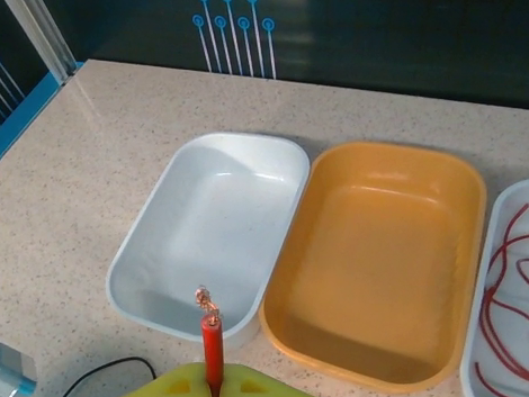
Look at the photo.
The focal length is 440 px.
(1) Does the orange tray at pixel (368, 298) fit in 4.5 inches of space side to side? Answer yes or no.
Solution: No.
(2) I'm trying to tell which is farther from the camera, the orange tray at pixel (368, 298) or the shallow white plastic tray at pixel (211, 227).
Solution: The shallow white plastic tray.
